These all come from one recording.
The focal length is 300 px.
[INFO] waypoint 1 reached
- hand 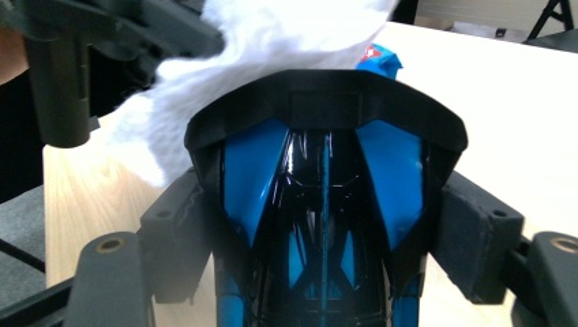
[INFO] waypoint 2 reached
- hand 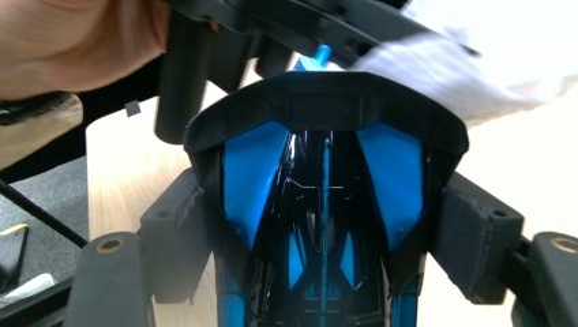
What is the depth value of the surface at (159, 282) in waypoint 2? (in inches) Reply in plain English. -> The surface at (159, 282) in waypoint 2 has a depth from the camera of 2.6in.
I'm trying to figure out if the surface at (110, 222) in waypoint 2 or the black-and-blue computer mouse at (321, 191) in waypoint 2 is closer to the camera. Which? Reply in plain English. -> Comparing how far the surface at (110, 222) in waypoint 2 and the black-and-blue computer mouse at (321, 191) in waypoint 2 are from the camera, the nearer is the black-and-blue computer mouse at (321, 191) in waypoint 2.
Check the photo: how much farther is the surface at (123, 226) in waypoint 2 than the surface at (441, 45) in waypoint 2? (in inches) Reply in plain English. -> Behind the surface at (441, 45) in waypoint 2, at a greater camera distance, sits the surface at (123, 226) in waypoint 2, by 8.2in.
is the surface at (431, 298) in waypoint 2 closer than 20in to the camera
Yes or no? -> yes
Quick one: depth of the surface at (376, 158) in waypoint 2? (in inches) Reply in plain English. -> The camera sees the surface at (376, 158) in waypoint 2 at a depth of 2.9in.
